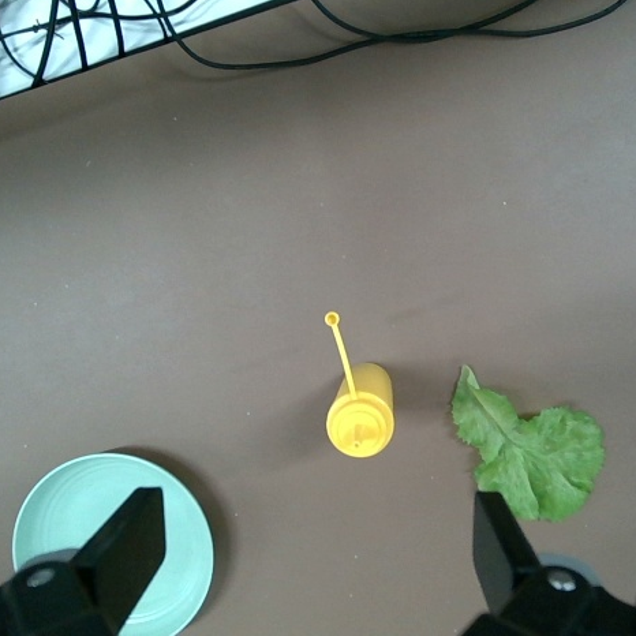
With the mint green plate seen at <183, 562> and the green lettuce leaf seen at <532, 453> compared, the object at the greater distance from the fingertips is the mint green plate.
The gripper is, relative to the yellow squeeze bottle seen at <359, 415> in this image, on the left.
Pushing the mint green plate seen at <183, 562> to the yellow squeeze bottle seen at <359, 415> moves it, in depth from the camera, closer
